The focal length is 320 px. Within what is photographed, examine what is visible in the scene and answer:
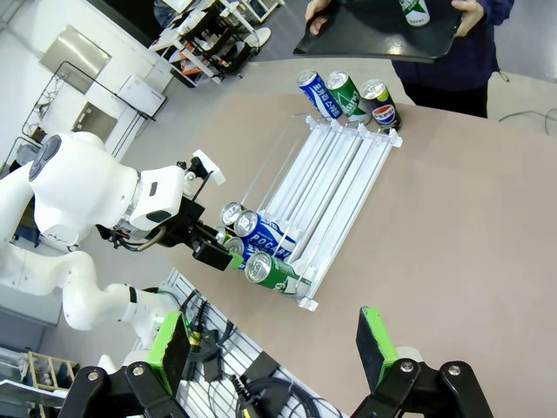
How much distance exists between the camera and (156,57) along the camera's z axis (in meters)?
3.858

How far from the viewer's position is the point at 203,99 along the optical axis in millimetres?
3151

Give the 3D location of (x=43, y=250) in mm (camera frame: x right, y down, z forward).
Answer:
(-3386, 473, 3648)

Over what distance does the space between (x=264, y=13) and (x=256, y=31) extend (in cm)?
37.6

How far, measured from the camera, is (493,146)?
47.7 cm

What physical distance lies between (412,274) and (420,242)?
57mm

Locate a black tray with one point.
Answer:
(365, 36)

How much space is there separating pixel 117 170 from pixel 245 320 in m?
0.424

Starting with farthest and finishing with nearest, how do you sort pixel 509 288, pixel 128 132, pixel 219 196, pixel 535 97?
pixel 128 132
pixel 535 97
pixel 219 196
pixel 509 288

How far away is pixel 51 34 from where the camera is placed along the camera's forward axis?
2.794m

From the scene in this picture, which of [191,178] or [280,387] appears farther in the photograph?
[280,387]

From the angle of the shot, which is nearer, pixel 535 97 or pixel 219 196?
pixel 219 196

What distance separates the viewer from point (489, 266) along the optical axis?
0.417m

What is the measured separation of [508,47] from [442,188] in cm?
175.2

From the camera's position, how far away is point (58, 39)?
9.484 feet

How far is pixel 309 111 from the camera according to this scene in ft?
2.596

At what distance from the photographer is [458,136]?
1.726ft

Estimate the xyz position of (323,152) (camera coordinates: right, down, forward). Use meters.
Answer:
(0.098, -0.144, 0.694)
